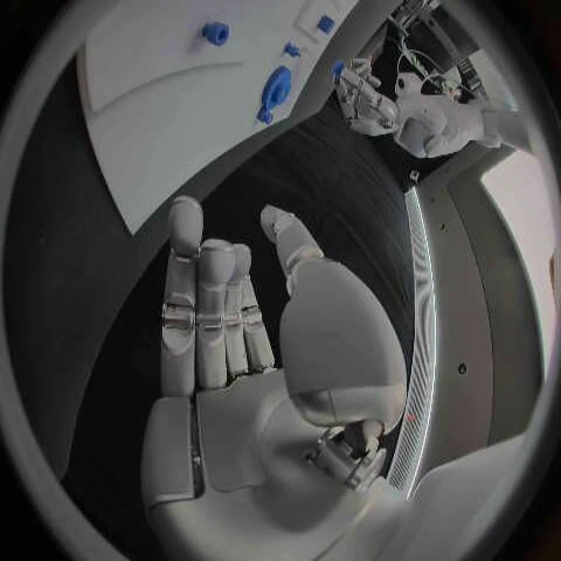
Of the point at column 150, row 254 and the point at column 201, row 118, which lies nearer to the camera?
The point at column 201, row 118

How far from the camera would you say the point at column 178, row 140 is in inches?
4.6 inches

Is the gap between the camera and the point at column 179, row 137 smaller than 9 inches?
Yes

